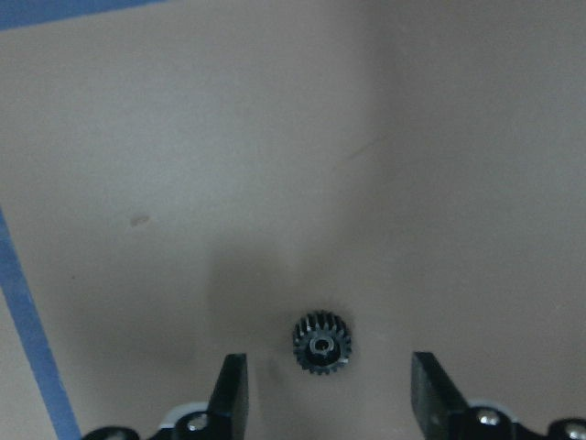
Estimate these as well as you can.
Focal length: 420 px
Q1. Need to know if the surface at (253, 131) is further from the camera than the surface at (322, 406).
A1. no

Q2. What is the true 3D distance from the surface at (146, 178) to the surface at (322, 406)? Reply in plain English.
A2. approx 115 millimeters

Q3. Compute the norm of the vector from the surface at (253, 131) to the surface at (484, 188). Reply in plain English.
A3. About 86 millimeters apart.

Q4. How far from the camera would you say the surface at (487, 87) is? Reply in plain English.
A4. The depth is 145 millimeters.

